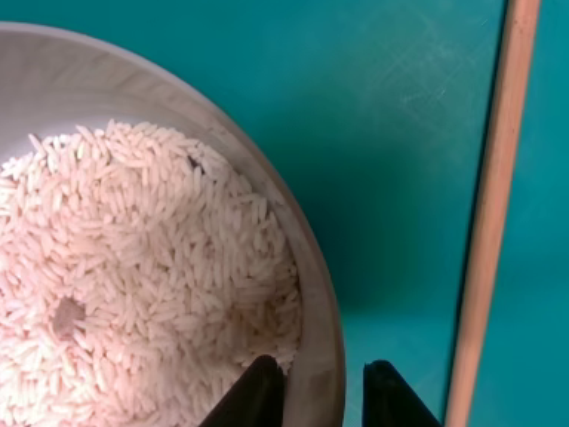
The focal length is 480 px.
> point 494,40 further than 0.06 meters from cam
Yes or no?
yes
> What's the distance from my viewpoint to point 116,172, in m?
0.124
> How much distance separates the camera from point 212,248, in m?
0.118
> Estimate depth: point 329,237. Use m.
0.129
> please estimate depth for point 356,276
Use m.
0.129
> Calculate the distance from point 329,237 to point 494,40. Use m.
0.066
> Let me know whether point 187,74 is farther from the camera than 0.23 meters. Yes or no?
no
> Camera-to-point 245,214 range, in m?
0.118
